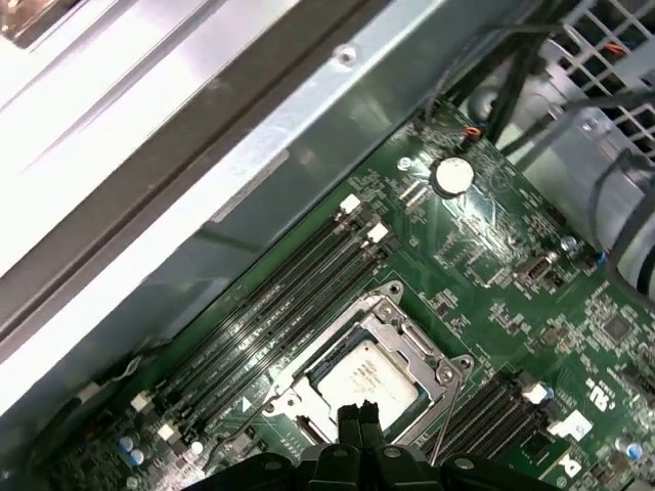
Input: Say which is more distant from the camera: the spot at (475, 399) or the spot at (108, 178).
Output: The spot at (475, 399)
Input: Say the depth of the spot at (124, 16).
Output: 9.5 in
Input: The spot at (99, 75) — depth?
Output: 9.6 in
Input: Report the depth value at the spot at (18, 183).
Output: 9.7 in
